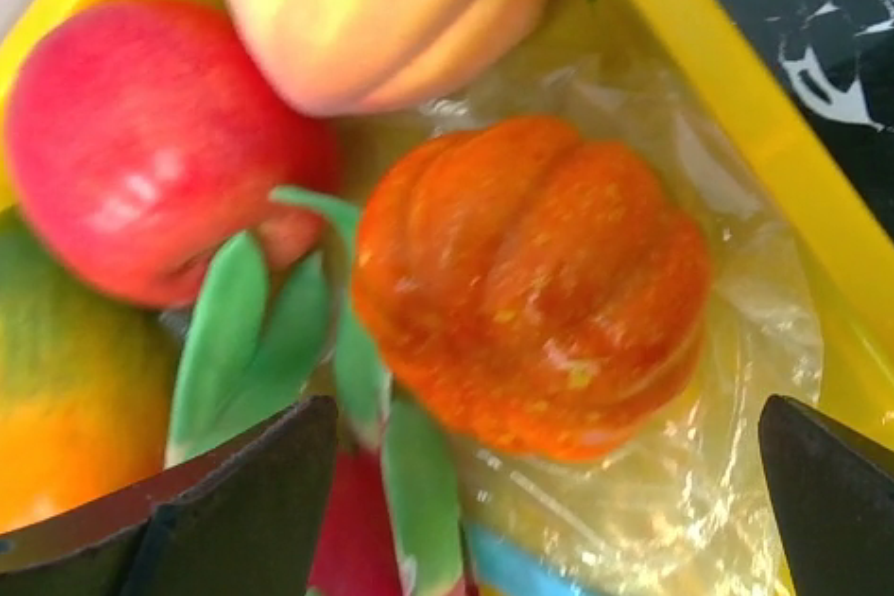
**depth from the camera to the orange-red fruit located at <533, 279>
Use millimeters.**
138mm

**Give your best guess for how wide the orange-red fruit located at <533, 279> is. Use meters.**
0.071m

